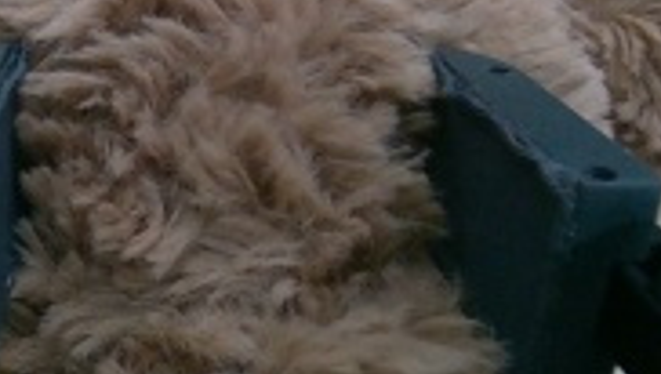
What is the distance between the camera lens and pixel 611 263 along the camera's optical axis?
0.082m

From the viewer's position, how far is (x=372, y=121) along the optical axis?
9.8cm

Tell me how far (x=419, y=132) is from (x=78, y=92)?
4.2 cm

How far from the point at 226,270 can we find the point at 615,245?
3.8 cm

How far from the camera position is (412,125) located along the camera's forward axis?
0.330 ft

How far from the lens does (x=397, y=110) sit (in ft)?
0.328

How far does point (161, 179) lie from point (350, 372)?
0.029 metres

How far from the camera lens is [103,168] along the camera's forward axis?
0.296ft

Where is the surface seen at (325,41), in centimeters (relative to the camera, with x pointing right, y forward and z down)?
(-0.1, 9.9, -1.8)

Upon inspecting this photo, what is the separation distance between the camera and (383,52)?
10.1 cm

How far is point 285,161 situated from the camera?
0.091 meters

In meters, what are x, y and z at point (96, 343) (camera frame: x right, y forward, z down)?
(-0.026, 0.085, 0.017)

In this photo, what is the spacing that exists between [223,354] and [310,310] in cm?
1.1

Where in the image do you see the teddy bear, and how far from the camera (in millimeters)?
(219, 161), 90 millimeters

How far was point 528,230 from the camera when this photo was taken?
84 mm
